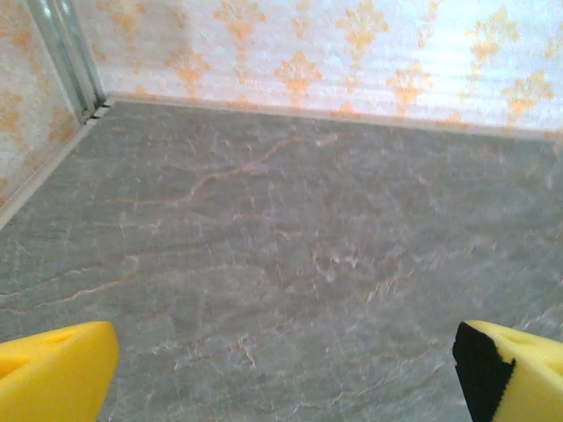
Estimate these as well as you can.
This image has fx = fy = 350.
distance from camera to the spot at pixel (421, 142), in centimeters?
40.6 centimeters
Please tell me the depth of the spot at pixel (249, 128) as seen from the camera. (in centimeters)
41.4 centimeters
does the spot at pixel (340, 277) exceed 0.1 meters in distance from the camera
yes
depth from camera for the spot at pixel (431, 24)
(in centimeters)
38.4 centimeters
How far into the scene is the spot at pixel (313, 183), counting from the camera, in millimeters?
348 millimeters
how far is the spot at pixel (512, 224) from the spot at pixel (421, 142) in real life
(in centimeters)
13.7 centimeters
